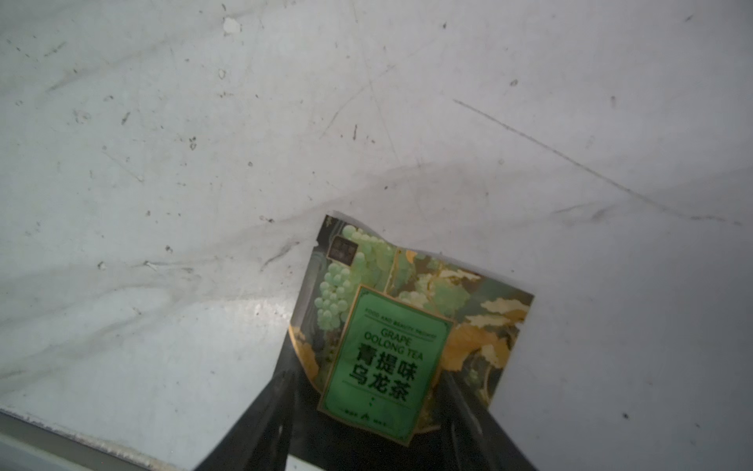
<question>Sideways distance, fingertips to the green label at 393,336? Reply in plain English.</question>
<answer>0.9 centimeters to the right or so.</answer>
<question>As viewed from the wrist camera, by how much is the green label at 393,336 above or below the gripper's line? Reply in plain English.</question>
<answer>1.6 centimeters up.</answer>
